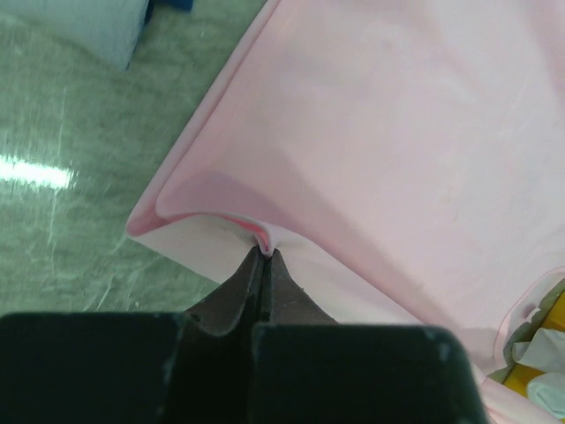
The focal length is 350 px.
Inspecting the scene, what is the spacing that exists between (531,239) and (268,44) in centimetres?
42.0

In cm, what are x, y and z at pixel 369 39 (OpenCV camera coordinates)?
(5.8, -11.6, 22.7)

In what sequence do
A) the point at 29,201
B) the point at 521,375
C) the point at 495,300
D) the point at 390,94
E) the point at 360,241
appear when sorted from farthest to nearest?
the point at 521,375 > the point at 495,300 > the point at 360,241 > the point at 390,94 > the point at 29,201

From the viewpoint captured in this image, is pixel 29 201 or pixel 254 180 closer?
pixel 29 201

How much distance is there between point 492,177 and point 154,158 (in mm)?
320

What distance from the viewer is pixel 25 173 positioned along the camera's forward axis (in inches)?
7.01

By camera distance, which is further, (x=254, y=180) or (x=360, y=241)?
(x=360, y=241)

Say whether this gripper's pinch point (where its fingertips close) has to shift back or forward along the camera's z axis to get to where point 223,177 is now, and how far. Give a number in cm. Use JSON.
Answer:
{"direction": "forward", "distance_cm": 7.5}

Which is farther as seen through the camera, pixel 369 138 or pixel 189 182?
pixel 369 138

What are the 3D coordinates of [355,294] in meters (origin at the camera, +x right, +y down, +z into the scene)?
(0.068, 0.074, 0.316)

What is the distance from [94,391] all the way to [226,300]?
2.32 inches

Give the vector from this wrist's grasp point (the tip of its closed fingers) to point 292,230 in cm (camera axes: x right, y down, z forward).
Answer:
(1.5, -0.5, 11.6)

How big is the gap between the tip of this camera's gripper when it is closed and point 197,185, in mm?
91

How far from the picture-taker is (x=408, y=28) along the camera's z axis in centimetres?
23.6

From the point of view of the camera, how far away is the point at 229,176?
22.6 centimetres

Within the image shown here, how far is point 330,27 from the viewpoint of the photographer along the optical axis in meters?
0.213

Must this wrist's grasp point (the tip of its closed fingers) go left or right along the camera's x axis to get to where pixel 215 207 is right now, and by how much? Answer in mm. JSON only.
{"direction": "left", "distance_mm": 38}

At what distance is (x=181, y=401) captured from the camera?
38 millimetres

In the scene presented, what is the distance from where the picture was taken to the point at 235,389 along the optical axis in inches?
2.40

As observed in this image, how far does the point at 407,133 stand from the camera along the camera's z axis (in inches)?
10.82

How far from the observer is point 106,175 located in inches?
7.67

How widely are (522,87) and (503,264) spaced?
0.222m

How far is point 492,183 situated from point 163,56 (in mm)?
327

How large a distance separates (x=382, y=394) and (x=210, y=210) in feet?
0.649

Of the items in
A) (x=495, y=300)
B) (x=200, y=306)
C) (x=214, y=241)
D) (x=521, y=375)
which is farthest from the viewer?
(x=521, y=375)

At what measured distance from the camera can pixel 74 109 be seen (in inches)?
6.92

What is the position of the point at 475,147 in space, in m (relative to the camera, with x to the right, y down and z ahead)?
(0.179, -0.061, 0.316)
